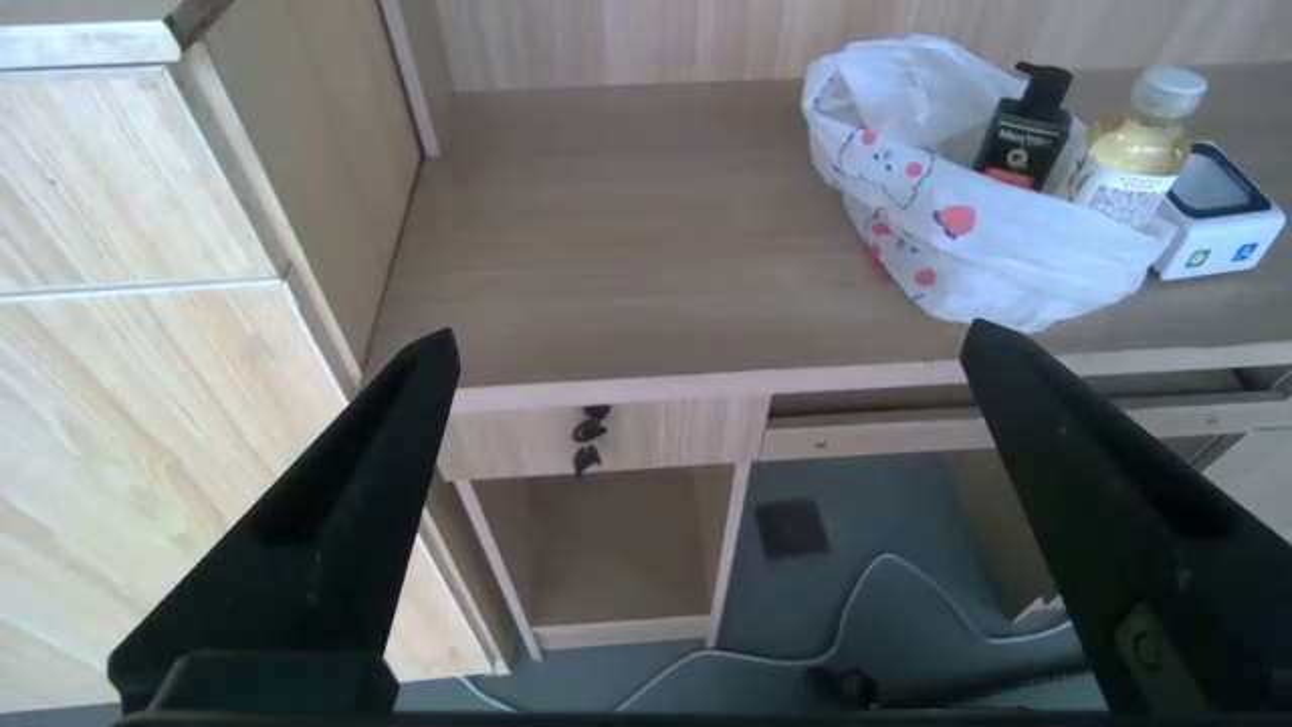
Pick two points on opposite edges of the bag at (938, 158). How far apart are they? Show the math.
True size ≈ 30.6 cm
Edges: (841, 50), (1077, 313)
Size in the image = √((1077 − 841)² + (313 − 50)²) = 353 px
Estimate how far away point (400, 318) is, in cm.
53.9
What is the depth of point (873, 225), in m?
0.57
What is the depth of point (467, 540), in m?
0.75
